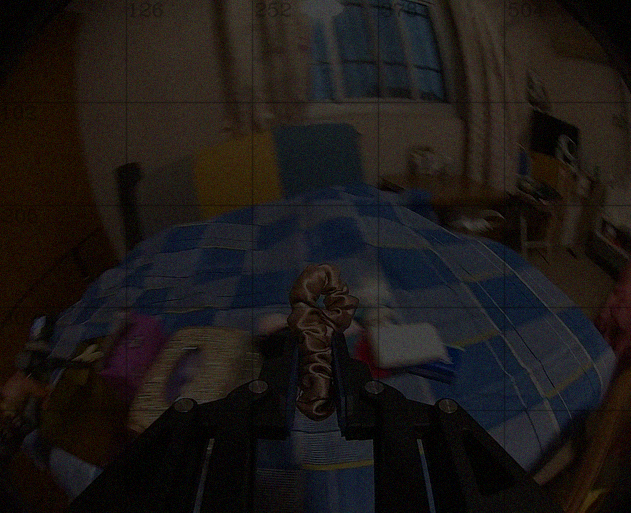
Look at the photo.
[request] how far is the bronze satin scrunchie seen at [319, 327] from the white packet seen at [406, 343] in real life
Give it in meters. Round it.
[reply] 0.22
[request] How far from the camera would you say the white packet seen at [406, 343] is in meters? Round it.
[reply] 0.29
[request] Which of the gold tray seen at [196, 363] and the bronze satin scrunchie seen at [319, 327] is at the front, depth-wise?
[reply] bronze satin scrunchie
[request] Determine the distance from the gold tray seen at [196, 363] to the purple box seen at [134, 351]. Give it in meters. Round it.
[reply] 0.09
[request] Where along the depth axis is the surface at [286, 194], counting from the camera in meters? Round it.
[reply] 0.99
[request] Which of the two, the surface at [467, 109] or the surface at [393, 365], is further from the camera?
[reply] surface at [467, 109]
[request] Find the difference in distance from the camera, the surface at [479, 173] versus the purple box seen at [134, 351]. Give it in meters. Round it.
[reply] 0.93
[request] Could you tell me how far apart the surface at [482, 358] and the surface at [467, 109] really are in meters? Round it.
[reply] 1.65
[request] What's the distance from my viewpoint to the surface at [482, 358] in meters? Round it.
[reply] 0.29
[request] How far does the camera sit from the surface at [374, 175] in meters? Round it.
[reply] 1.30
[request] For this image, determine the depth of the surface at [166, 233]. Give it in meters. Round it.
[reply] 0.79
